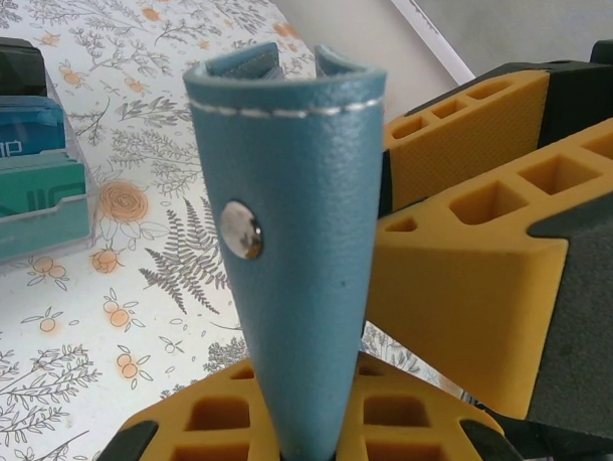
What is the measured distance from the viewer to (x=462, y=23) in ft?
2.14

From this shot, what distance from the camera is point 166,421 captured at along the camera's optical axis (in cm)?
6.3

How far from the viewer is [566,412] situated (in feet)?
0.22

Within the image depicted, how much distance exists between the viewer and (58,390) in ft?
0.76

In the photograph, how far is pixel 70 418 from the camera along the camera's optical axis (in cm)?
23.0

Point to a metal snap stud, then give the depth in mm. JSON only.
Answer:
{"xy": [241, 231], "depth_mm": 45}

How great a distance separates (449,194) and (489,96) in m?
0.05

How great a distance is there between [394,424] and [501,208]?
0.04 metres

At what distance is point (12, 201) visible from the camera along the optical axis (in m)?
0.23

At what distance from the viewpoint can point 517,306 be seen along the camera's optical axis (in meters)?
0.06

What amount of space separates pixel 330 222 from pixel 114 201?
31.5 centimetres

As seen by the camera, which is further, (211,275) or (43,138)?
(211,275)

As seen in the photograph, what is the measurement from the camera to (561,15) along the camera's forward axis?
1.910 feet

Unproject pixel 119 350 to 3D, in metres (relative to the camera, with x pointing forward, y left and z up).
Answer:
(0.264, 0.127, -0.081)

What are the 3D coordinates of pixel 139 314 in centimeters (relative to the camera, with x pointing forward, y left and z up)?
(28.4, 12.1, -6.1)

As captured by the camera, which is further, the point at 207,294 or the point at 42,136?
the point at 207,294

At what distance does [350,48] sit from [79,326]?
706 mm

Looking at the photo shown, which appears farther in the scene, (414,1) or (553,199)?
(414,1)
